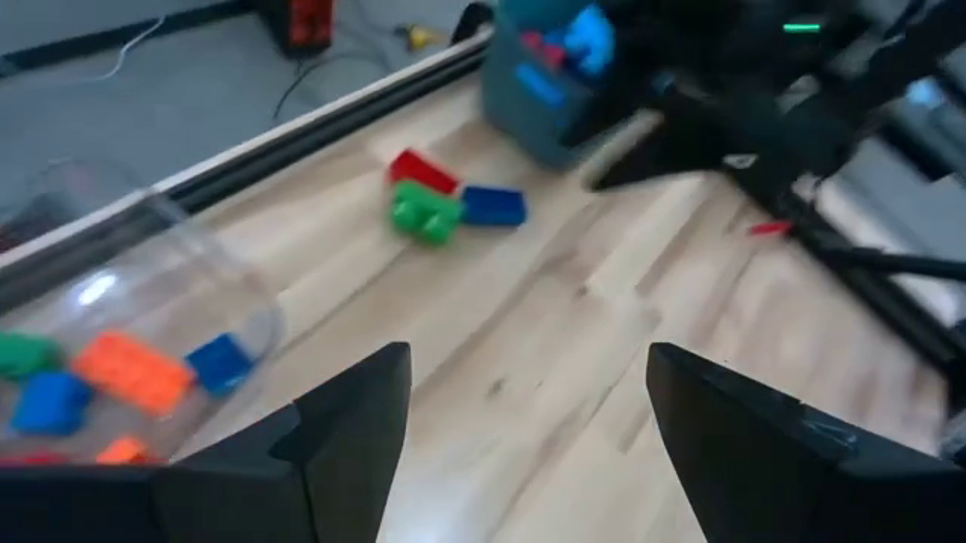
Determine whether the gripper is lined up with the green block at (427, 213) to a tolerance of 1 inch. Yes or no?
no
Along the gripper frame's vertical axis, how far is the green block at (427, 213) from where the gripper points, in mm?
It's 44 millimeters down in the gripper's frame.
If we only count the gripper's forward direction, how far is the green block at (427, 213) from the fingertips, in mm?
About 348 millimeters along the axis.
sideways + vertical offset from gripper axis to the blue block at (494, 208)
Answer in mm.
Move the gripper 5 millimeters left and 48 millimeters down.
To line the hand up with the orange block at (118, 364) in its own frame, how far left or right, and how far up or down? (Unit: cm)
Move 25.2 centimeters left and 10.6 centimeters down.
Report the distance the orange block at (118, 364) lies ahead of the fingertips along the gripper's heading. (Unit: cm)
About 18.0 centimeters along the axis.
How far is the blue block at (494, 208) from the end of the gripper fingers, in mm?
I estimate 389 millimeters.
